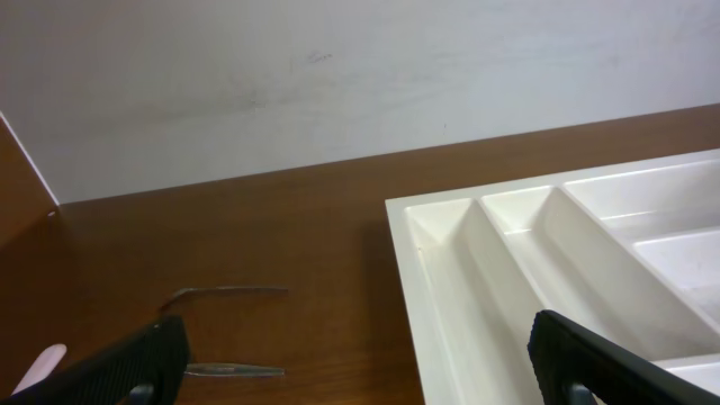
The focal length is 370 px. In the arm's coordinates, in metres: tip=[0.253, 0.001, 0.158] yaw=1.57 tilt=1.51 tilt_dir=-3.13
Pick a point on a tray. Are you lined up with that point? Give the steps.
Tray: pixel (588, 243)
Going straight down, the gripper lands: below the picture
Error right in the picture ~ 0.179 m
Error up in the picture ~ 0.189 m
Picture right, in the arm's axes = (cos(yaw), sin(yaw)) = (cos(1.57), sin(1.57)) = (0.001, 1.000)
Picture up, in the arm's axes = (-sin(yaw), cos(yaw)) = (-1.000, 0.001)
Move = error right * picture right + error up * picture up = 0.179 * (0.001, 1.000) + 0.189 * (-1.000, 0.001) = (-0.189, 0.179) m
Goal = tip + move = (0.253, 0.001) + (-0.189, 0.179) = (0.064, 0.180) m
Length of the move = sqrt((-0.189)**2 + 0.179**2) = 0.260 m
Lined up (within 0.02 m)? 0.260 >= 0.02, so no
